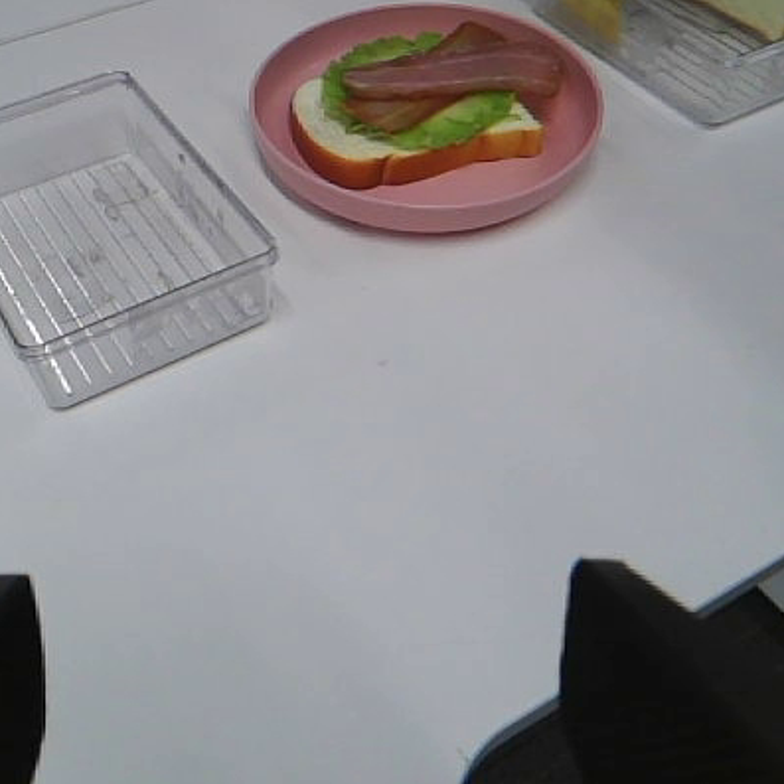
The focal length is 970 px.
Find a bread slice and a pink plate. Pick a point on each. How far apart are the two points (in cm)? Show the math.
Bread slice: at (358, 160), depth ≈ 55.6 cm
Pink plate: at (484, 194), depth ≈ 56.3 cm
Offset across the image ≈ 7.6 cm
Depth offset = 56.3 − 55.6 = 0.7 cm
Straight-line distance = √(offset across the image² + depth offset²) = √(7.6² + 0.7²) = 7.6 cm
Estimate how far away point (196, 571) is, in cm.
40.9
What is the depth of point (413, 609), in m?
0.395
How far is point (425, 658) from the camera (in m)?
0.381
